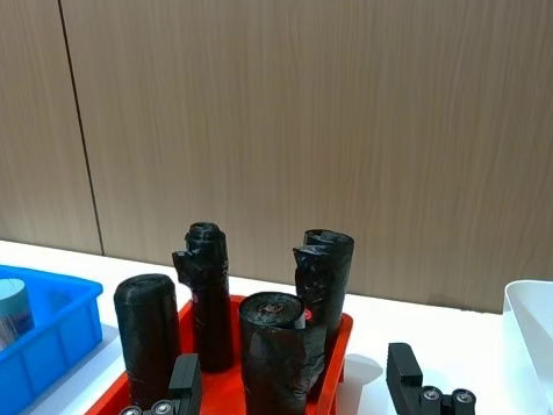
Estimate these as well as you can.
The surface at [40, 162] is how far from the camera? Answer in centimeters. 74.6 cm
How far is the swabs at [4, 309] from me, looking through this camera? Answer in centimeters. 48.3 cm
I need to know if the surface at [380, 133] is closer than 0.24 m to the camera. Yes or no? no
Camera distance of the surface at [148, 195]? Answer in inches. 27.6 in
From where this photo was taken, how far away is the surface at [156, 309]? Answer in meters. 0.335 m
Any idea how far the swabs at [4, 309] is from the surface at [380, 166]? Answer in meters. 0.456 m
